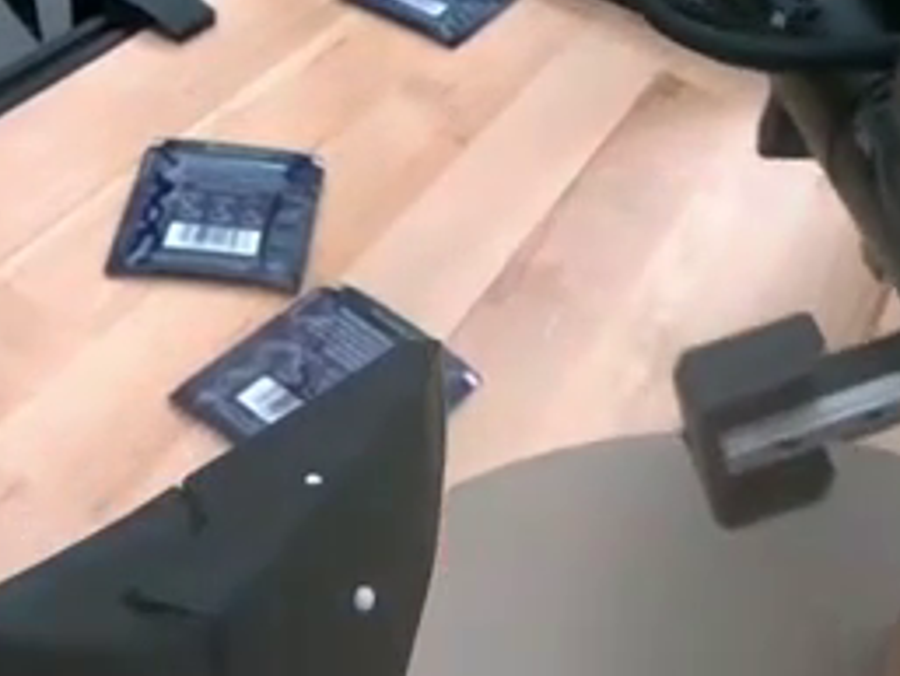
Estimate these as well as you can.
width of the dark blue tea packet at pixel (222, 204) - 6.5 centimeters
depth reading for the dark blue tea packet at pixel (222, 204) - 41.5 centimeters
